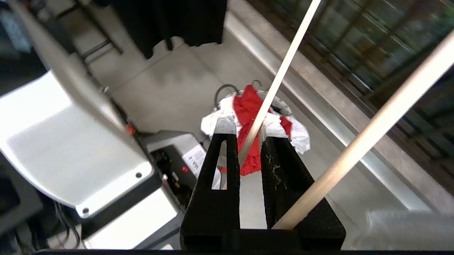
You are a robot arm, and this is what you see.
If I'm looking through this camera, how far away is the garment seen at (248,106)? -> About 38.8 in.
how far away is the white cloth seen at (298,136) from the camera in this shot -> About 37.4 in.
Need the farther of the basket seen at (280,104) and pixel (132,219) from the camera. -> The basket seen at (280,104).
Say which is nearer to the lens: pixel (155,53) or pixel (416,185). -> Pixel (416,185).
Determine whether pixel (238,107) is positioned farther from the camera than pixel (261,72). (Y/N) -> N.
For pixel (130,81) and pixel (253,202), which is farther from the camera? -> Pixel (130,81).
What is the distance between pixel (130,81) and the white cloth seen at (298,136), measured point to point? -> About 42.3 in.
